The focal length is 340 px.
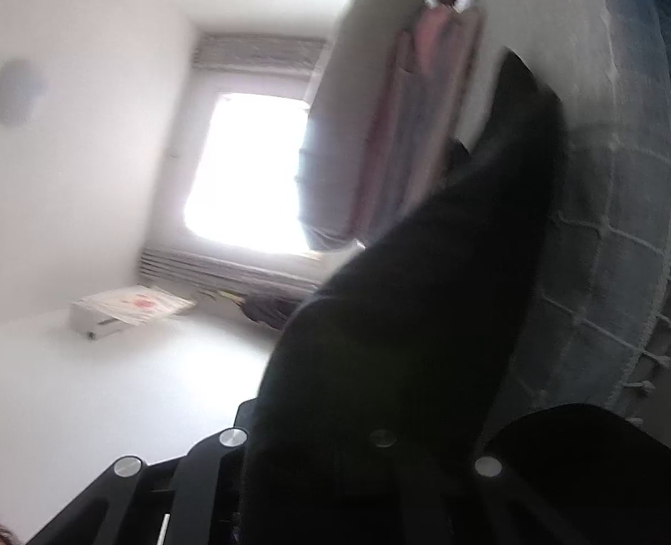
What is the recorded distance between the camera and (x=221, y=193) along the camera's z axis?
2.681 metres

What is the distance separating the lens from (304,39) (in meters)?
2.325

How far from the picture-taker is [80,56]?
1.386 meters

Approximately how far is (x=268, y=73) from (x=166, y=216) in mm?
1557

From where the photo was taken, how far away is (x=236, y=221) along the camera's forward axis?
8.747 feet

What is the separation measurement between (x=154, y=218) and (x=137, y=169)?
553mm

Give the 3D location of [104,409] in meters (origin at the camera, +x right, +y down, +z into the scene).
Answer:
(-1.061, 0.633, 1.225)

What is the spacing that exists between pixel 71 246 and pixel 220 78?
6.169 ft

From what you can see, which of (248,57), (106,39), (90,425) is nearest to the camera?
(90,425)

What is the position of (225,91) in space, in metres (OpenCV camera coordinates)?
(-0.917, -1.593, 2.566)

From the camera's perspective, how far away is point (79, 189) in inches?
73.49

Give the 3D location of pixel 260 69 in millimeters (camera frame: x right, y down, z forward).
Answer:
(-588, -1703, 2444)

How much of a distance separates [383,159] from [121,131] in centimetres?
222.1

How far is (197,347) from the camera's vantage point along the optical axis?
211.0 centimetres

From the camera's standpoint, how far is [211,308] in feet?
8.988

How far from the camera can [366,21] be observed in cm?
73.0

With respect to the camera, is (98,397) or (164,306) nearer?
(98,397)

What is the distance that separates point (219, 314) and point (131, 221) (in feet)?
3.757

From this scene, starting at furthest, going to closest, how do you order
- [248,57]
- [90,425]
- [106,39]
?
[248,57]
[106,39]
[90,425]

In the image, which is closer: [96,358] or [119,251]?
[96,358]

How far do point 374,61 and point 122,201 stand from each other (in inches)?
95.46

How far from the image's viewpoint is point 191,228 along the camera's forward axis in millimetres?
2766

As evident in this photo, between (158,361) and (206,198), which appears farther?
(206,198)
